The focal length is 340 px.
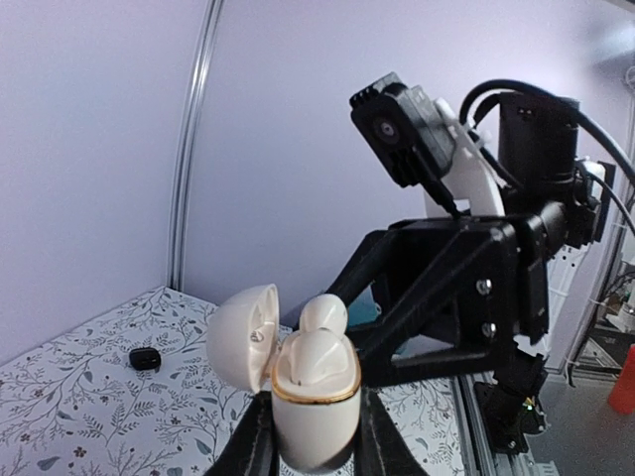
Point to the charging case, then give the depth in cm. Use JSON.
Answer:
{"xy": [313, 402], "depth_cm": 6.9}

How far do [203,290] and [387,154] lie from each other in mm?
765

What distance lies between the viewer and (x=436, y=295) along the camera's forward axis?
12.2 centimetres

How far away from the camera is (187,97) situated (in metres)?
0.728

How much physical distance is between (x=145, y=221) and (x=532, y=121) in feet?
2.409

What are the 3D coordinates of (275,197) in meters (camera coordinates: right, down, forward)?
(-0.087, -0.079, 0.743)

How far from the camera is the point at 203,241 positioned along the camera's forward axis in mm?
808

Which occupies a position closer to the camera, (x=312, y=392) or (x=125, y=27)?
(x=312, y=392)

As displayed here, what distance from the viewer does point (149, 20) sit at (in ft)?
1.735

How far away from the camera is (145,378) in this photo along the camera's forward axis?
457 mm

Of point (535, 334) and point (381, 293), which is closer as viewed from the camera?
point (535, 334)

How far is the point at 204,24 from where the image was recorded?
2.265 ft

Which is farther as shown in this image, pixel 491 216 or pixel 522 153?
pixel 522 153

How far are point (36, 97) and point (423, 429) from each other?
2.571ft

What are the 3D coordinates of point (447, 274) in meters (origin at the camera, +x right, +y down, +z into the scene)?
(0.052, 0.016, 0.125)

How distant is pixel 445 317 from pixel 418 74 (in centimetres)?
61.4

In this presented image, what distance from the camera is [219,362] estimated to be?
0.269ft

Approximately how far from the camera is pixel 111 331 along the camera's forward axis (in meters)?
0.547
